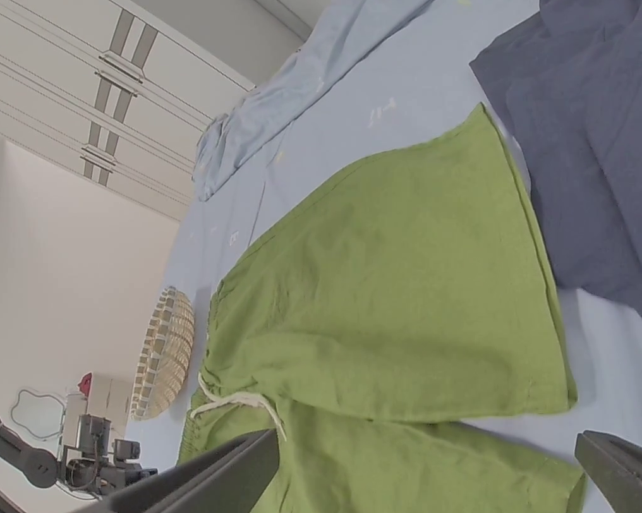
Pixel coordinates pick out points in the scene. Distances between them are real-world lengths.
The spot at (363, 375) lies at a distance from the spot at (459, 178) of about 17.2 centimeters.
Comparing the spot at (416, 354) with the spot at (327, 144), the object at greater depth is the spot at (327, 144).
Depth comparison of the spot at (361, 512) and the spot at (459, 178): the farther is the spot at (459, 178).
From the lens, the spot at (363, 375) is about 22.6 centimeters away.
Measured in 3D, the distance from the spot at (416, 354) to the spot at (361, 512) is 12.8 centimeters.
The depth at the spot at (422, 322) is 21.4 centimeters.
The distance from the spot at (327, 144) to the spot at (532, 112) is 34.1 centimeters.
